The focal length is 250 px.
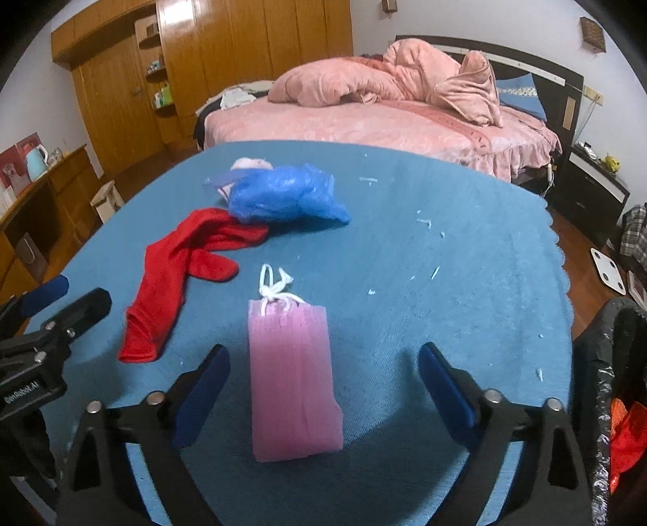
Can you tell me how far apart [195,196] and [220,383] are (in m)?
0.256

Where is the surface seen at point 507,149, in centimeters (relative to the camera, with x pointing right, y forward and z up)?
(68.4, 64.6, 47.4)

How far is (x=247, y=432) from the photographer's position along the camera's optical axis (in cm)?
10.1

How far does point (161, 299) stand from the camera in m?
0.141

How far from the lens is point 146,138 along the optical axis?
221.7 cm

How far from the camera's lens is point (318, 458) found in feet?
0.300

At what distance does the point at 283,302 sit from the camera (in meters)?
0.135

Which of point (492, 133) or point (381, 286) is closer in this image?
point (381, 286)

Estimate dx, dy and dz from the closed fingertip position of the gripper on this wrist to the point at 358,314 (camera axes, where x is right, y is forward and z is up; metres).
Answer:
(0.019, 0.014, 0.014)

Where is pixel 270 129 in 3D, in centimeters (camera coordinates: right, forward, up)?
(-14.2, 57.1, 39.3)

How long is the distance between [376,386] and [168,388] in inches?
4.69

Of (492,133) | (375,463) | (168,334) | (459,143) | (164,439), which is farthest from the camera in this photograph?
(492,133)

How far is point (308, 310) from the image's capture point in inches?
5.06

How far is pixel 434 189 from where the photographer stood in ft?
0.763

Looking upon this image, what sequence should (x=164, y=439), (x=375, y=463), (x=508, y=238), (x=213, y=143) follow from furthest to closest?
(x=213, y=143), (x=508, y=238), (x=375, y=463), (x=164, y=439)

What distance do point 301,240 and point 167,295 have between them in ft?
0.352

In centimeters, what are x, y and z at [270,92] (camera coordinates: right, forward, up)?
(-26.1, 95.0, 89.4)

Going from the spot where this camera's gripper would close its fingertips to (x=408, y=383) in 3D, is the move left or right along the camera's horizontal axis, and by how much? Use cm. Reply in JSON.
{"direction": "right", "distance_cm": 4.2}

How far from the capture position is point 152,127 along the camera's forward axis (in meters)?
2.165

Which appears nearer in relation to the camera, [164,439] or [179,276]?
[164,439]

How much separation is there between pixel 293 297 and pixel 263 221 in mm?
68

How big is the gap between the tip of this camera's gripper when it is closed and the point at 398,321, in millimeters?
44

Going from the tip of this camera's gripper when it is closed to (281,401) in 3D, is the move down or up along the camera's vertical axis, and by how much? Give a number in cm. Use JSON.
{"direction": "down", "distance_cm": 1.9}

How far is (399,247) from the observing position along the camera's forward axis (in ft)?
0.582

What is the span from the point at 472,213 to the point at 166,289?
0.267 meters

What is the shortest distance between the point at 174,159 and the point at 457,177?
2.754 meters

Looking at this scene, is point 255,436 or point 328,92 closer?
point 255,436
